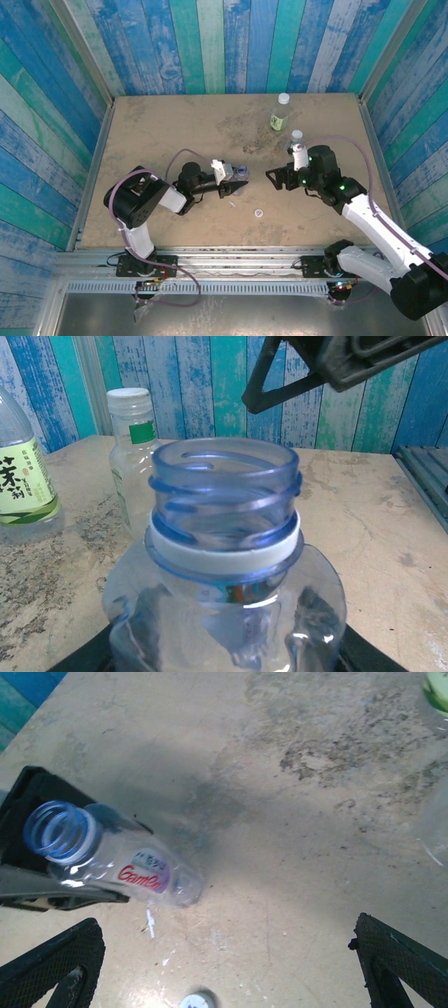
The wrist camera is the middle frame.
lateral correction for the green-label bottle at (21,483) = left
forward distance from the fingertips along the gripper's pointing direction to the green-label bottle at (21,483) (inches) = 7.6
